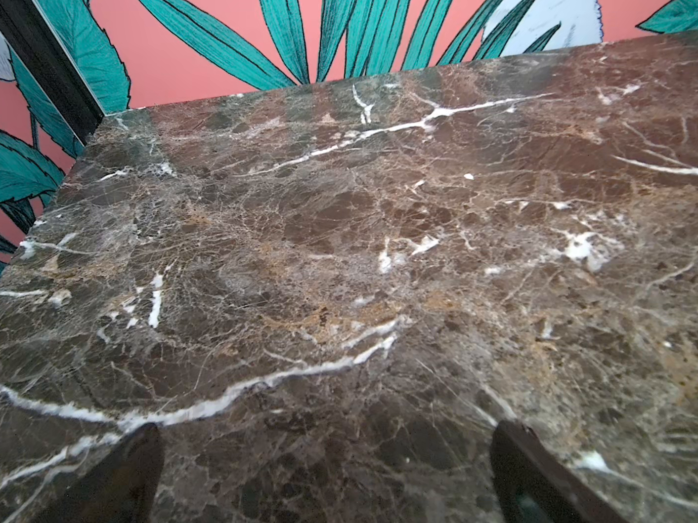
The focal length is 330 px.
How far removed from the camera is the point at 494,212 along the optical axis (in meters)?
0.231

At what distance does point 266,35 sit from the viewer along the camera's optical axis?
0.353 metres

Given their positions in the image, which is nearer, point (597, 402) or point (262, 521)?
point (262, 521)

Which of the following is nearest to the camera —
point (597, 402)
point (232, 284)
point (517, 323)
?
point (597, 402)

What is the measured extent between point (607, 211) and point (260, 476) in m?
0.250

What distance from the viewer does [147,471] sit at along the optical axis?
8.5 centimetres

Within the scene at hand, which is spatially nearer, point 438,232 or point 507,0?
point 438,232

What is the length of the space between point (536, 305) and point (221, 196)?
22.8cm

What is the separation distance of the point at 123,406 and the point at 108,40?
37.1cm

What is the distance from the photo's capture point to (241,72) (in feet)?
1.237

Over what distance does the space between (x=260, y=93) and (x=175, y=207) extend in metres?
0.167

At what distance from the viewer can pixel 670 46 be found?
34.0cm

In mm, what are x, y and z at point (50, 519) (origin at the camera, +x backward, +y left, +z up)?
(-60, 56, -46)

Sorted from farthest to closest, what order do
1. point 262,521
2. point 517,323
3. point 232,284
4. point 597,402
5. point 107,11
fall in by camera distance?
point 107,11 → point 232,284 → point 517,323 → point 597,402 → point 262,521

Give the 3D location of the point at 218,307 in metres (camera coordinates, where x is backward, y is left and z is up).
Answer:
(-0.200, 0.081, -0.026)

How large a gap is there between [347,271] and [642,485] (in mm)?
155

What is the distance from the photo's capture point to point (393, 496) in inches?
5.62

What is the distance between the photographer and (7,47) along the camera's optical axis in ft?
0.998

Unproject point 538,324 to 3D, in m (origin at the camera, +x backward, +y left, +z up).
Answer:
(-0.183, -0.098, -0.031)

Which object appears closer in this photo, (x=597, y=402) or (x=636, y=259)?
(x=597, y=402)

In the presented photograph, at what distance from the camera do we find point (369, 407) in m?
0.163

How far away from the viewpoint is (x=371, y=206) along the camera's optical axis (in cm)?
24.2

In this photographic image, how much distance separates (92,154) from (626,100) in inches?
19.18
